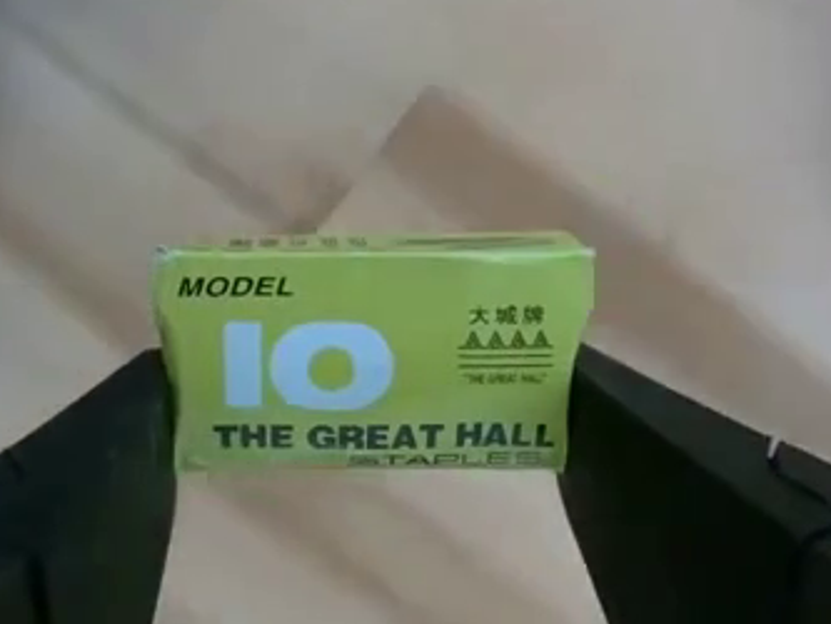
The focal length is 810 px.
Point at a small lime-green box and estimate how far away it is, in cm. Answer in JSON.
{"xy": [370, 350], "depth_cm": 9.7}
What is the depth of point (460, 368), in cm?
9.7
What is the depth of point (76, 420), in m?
0.081
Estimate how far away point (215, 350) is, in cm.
9.8
